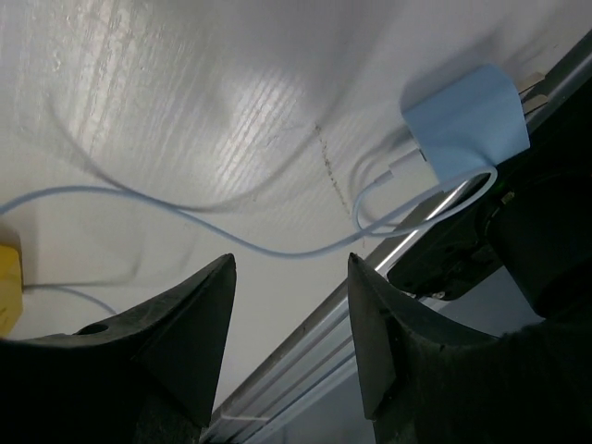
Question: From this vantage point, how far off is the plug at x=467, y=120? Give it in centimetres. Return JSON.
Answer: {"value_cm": 15.1}

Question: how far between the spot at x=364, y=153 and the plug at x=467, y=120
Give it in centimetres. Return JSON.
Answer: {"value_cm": 5.1}

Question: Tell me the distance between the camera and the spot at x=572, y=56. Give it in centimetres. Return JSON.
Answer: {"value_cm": 16.2}

